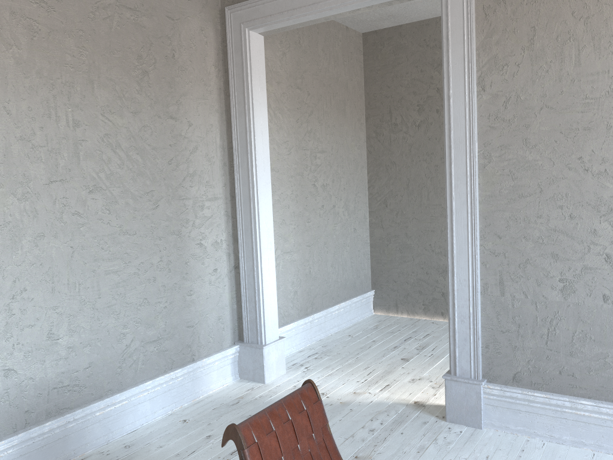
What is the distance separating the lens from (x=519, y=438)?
125 inches

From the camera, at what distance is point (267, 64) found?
15.4 feet

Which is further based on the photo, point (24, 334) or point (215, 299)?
point (215, 299)

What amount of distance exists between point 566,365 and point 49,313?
2.99 m

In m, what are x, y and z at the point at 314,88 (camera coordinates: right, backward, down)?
(-0.15, -5.32, -1.42)

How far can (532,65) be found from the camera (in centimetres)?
301

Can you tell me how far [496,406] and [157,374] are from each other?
7.47 ft

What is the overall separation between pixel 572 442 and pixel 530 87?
2.06m

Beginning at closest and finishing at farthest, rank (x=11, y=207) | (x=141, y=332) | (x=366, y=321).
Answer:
(x=11, y=207) < (x=141, y=332) < (x=366, y=321)

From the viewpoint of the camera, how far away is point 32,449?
295cm

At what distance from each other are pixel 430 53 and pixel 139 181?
3575mm

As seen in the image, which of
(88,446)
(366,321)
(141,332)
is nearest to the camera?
(88,446)

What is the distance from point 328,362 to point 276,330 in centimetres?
64

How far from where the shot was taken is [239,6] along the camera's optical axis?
4054mm

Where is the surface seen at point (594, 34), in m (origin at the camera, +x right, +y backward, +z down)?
(1.42, -2.83, -1.04)

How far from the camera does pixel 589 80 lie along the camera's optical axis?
2861mm

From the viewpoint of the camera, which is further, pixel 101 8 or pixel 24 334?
pixel 101 8

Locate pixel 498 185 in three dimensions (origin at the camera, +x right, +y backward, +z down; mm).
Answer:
(1010, -3170, -267)

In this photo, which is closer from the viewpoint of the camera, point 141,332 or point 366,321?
point 141,332

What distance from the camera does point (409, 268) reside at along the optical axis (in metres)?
6.09

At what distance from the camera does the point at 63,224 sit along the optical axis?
3.11 metres

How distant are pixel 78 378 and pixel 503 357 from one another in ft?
8.47

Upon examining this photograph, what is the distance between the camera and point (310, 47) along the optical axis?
525 centimetres
